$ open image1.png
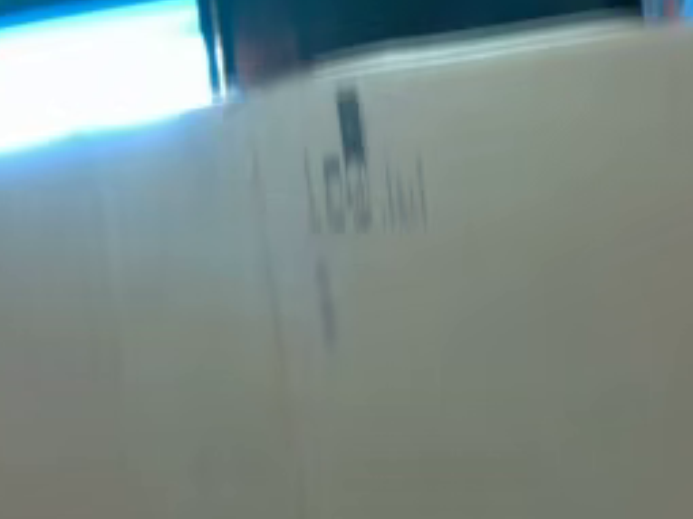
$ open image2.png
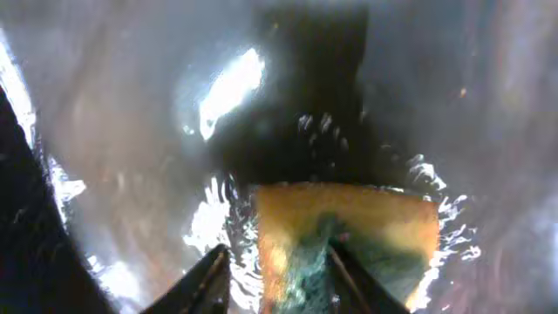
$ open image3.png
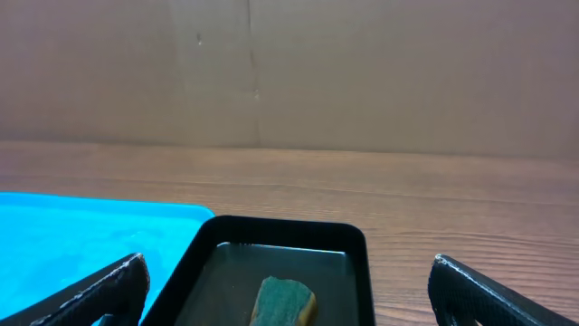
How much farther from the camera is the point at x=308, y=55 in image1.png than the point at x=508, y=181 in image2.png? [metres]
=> 2.760 meters
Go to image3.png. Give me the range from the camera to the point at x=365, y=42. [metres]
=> 0.530 meters
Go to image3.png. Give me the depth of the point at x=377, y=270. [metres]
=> 0.331 meters
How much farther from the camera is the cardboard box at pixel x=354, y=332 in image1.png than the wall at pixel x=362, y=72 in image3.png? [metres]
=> 0.255 meters
